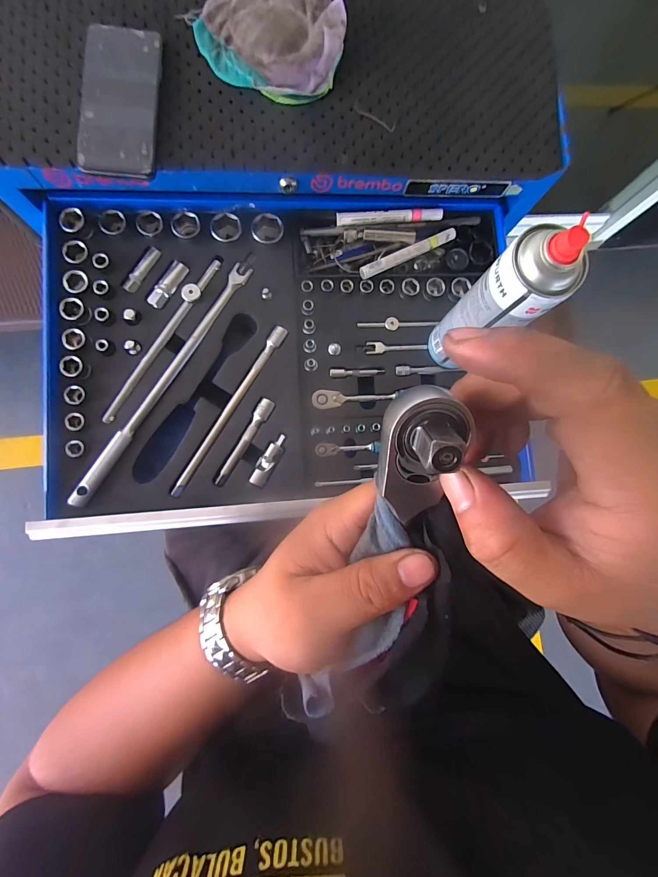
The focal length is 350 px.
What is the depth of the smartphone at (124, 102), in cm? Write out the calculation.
Opposite edges: (125, 28), (114, 176)
Physical size parallel to the image plane ≈ 15.4 cm
Size in pixels = sqrt((125 - 114)^2 + (176 - 28)^2) = 148 px
Distance from the camera = focal length * physical size / size in pixels = 350 * 15.4 / 148 = 36.4 cm
